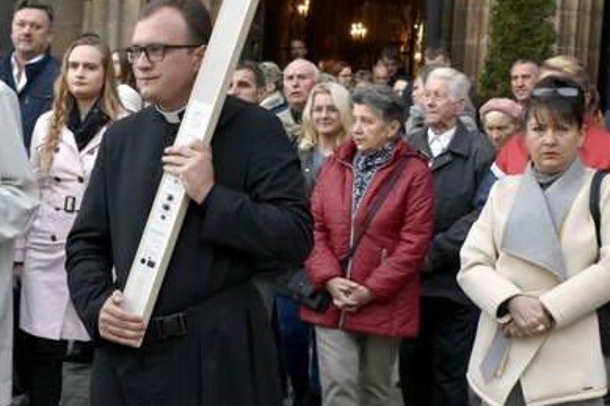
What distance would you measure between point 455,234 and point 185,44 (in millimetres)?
3217

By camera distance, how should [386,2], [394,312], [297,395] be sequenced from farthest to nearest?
1. [386,2]
2. [297,395]
3. [394,312]

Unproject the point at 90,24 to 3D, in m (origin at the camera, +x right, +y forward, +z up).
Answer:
(-2.38, 15.96, 1.98)

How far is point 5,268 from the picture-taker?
492cm

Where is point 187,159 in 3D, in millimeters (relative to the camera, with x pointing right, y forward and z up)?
(-305, 3727, 114)

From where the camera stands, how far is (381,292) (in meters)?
6.52

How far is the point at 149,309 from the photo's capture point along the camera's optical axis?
3.77m

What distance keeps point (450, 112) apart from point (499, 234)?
231 centimetres

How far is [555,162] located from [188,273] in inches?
64.3

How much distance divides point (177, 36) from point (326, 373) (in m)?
3.00

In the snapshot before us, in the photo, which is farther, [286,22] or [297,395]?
[286,22]

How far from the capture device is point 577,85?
510cm

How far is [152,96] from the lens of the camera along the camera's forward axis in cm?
399

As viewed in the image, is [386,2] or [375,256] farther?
[386,2]

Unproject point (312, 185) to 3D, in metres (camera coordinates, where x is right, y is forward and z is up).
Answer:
(0.04, 7.72, 0.09)

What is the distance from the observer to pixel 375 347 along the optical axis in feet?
22.0

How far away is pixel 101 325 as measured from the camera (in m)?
3.82

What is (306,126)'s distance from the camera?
7.91m

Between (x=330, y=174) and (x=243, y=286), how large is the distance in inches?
113

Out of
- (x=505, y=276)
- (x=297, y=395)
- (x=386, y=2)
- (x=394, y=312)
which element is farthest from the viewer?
(x=386, y=2)

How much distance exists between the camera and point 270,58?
24.5 metres

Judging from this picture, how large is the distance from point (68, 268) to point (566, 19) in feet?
44.7

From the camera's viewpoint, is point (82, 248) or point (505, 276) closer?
point (82, 248)
